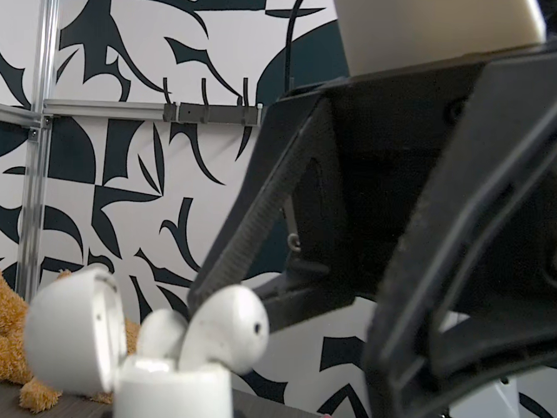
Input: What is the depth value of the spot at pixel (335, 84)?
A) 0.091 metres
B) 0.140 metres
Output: B
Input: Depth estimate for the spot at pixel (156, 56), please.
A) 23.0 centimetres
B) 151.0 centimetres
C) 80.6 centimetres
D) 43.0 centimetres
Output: C
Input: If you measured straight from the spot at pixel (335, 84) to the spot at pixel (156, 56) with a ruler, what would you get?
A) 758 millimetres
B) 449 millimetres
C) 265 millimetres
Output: A
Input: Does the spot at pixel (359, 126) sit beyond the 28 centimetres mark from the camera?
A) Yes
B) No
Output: B
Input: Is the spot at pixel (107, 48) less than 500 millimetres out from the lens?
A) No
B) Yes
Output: A
